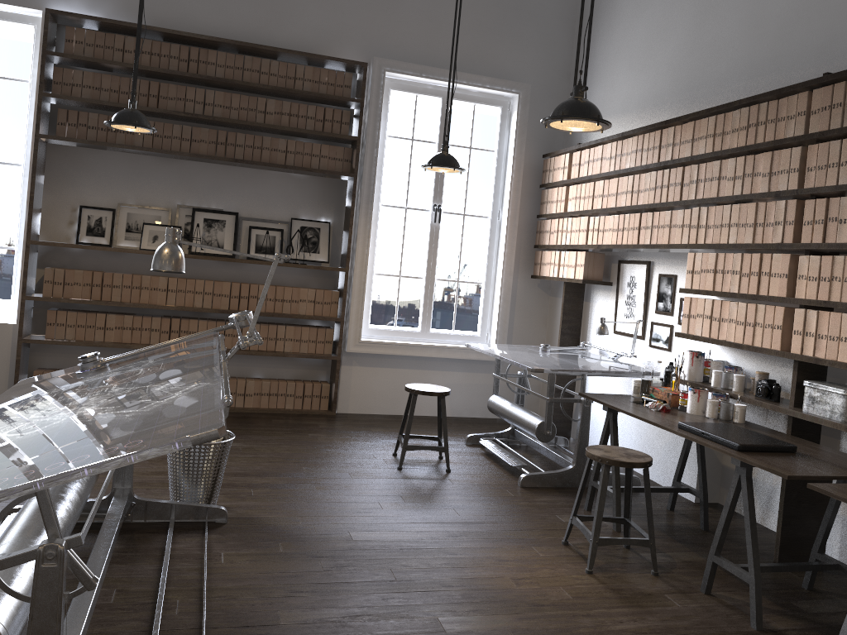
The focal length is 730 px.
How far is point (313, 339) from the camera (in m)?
6.278
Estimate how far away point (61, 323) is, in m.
5.727
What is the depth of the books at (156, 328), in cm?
595.6
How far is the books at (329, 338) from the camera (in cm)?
634.6
